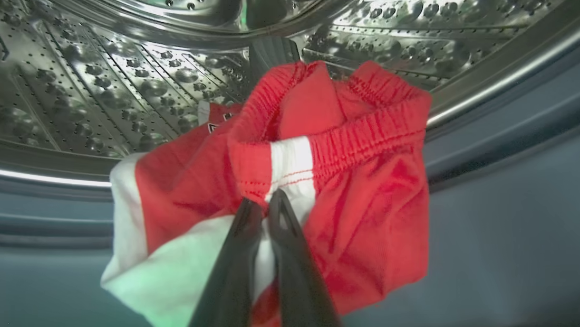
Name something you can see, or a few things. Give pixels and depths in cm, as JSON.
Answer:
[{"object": "steel drum", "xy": [94, 72], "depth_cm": 23.4}]

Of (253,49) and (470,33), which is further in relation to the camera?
(253,49)

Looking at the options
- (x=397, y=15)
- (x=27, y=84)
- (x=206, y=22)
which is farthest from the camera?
(x=206, y=22)

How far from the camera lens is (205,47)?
310mm

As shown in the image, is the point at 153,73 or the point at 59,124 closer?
the point at 59,124

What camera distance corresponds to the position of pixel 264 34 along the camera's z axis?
324 millimetres

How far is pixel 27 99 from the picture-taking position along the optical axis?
190mm

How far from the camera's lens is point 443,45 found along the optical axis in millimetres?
222

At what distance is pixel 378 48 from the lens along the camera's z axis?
0.261 m

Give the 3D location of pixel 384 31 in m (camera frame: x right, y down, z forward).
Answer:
(0.093, -0.130, 0.260)

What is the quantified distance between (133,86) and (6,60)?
9.8 cm

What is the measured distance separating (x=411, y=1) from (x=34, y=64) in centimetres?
34.6

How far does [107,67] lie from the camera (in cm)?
24.3

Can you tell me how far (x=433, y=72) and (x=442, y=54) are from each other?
0.016 meters

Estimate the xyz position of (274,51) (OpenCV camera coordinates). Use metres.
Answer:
(-0.017, -0.121, 0.280)

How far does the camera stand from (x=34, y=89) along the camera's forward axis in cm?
19.7

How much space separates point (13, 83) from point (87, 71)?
57 mm

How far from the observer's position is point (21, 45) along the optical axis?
0.667ft
